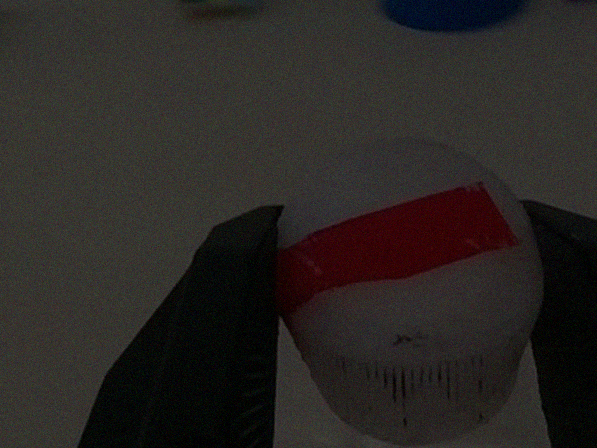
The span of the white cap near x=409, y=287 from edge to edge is 3.2 cm.
